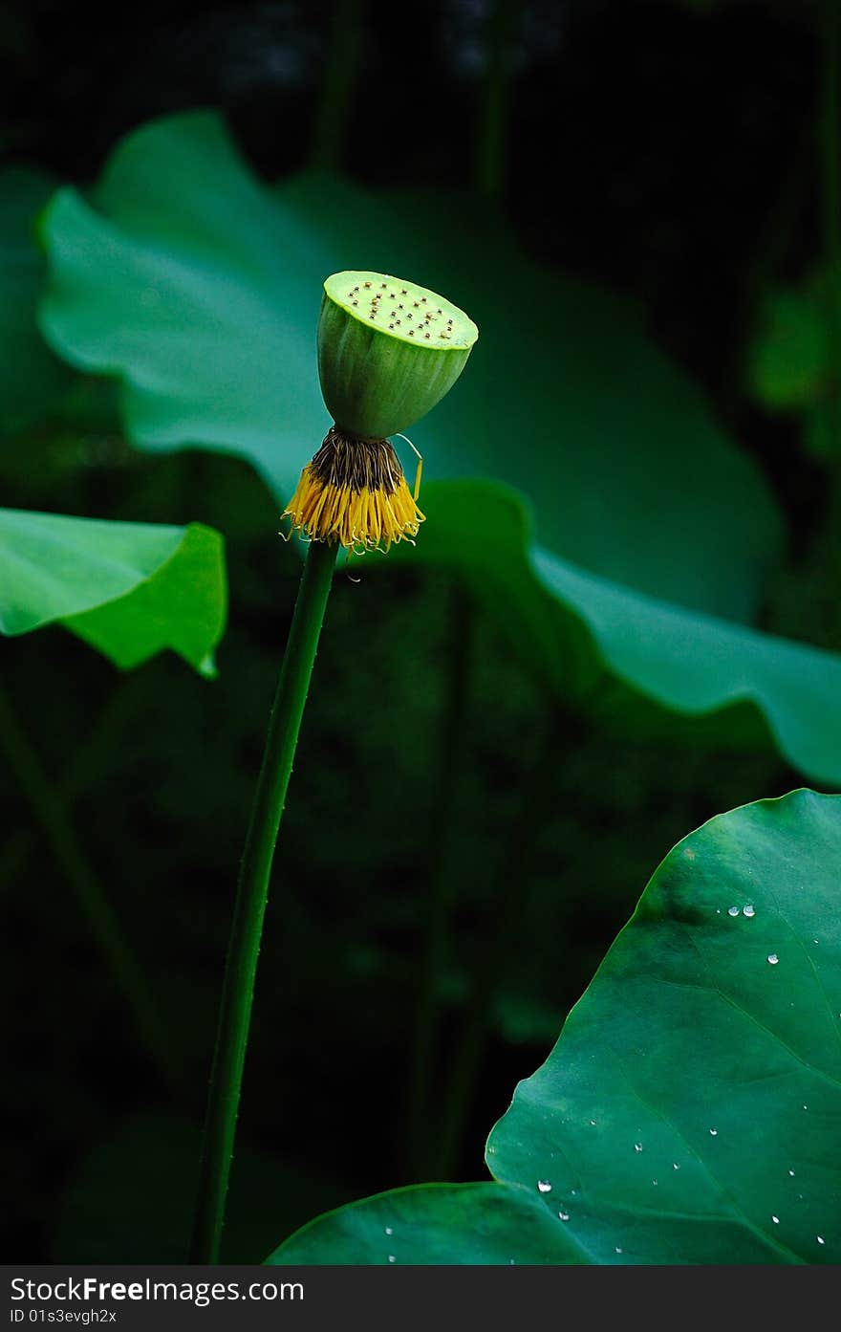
Between the surface at (638, 1026) and the yellow stamen, the one lying at greater depth is the surface at (638, 1026).
The spiny green stalk located at (253, 904) lies at a distance from the yellow stamen located at (355, 495) of about 5.5 in.
The distance of the lotus seed pod located at (387, 352) from the surface at (774, 911) is about 10.2 in.
The depth of the spiny green stalk located at (253, 904) is 23.1 in.
The real-world distance between the surface at (638, 1026) and the surface at (672, 1008) is approximately 0.5 in.
Looking at the lotus seed pod and the surface at (774, 911), the one further back is the surface at (774, 911).
The surface at (672, 1008) appears at a camera distance of 24.9 in.
